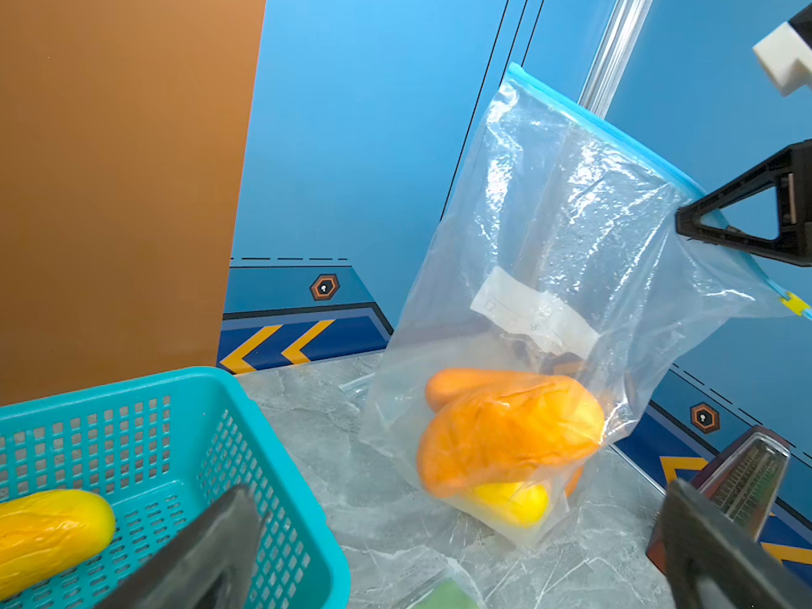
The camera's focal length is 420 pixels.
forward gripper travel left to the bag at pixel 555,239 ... 9.3 inches
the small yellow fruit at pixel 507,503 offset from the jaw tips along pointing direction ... 7.3 inches
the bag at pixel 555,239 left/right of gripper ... Right
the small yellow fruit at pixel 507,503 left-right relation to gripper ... Right
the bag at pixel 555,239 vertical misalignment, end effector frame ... 1.6 inches down
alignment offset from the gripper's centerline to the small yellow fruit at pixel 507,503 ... 1.6 inches right, then 10.3 inches down
